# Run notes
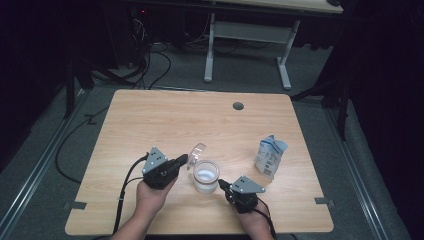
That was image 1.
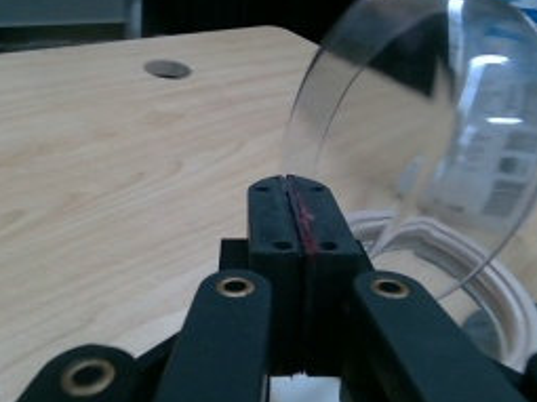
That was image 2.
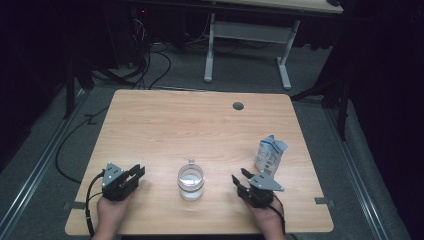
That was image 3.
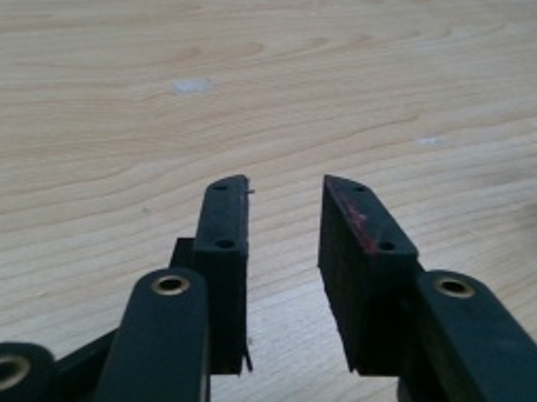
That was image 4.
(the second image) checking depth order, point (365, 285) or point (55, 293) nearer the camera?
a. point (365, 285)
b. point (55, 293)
a

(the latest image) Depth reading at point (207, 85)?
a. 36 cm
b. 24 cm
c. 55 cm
b

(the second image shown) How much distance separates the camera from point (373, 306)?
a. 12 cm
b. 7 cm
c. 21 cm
b

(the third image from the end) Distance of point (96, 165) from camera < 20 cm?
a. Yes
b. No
b

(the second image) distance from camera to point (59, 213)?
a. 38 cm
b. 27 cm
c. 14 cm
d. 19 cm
b

